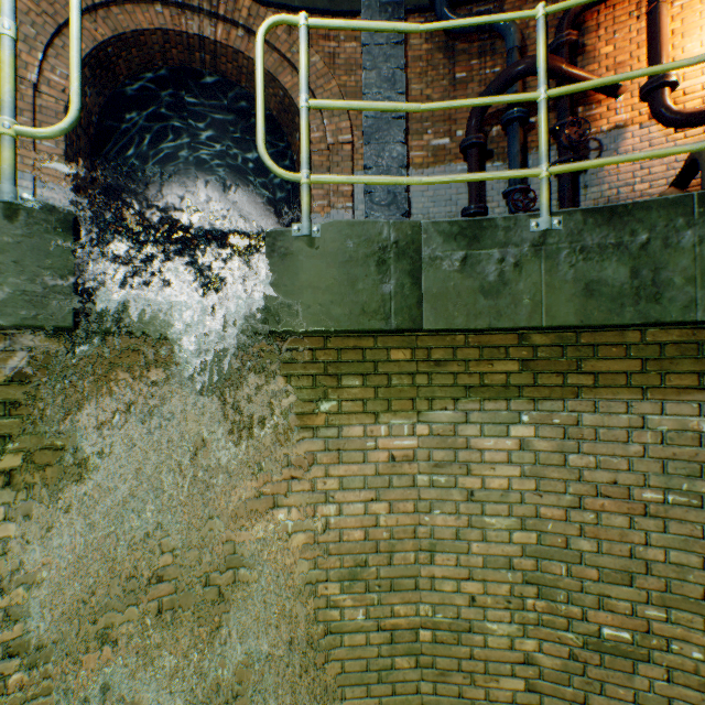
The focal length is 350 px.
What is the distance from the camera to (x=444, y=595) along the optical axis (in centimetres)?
250

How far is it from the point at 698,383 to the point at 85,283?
12.3ft

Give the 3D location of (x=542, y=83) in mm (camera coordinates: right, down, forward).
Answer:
(1130, -1601, 2096)

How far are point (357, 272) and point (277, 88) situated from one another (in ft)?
17.7

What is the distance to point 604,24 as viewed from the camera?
4938 mm

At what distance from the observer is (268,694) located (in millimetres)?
2393

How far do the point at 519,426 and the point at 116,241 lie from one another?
10400 millimetres

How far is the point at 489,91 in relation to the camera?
4.77 metres

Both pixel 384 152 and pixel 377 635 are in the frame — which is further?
pixel 384 152

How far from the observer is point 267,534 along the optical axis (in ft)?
7.90

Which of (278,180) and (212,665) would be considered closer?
(212,665)

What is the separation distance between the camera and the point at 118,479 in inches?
83.5

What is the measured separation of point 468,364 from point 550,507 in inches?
43.6

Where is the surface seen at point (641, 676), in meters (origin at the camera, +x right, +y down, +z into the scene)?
(1.83, 2.05, 2.23)

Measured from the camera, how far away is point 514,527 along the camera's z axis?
2447 millimetres

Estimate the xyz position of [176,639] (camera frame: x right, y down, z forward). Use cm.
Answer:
(-112, 183, 224)

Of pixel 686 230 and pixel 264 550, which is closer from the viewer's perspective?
pixel 686 230

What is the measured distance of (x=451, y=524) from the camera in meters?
2.50

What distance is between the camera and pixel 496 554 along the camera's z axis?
2461 millimetres

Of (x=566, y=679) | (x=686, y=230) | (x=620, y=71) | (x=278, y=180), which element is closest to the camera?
(x=686, y=230)

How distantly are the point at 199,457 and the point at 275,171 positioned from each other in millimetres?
1859

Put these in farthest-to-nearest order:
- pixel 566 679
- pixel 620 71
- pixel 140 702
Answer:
pixel 620 71
pixel 566 679
pixel 140 702

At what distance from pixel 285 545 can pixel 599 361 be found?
2448 mm
